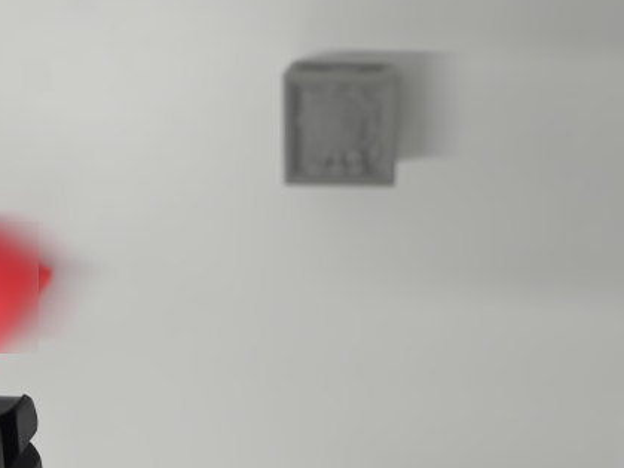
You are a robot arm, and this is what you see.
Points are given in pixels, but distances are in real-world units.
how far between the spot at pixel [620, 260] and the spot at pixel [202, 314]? Approximately 9.5 inches.
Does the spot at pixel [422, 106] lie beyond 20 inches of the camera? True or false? False.
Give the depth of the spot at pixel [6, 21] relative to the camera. Approximately 15.8 inches.
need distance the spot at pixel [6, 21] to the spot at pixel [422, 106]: Approximately 8.7 inches.
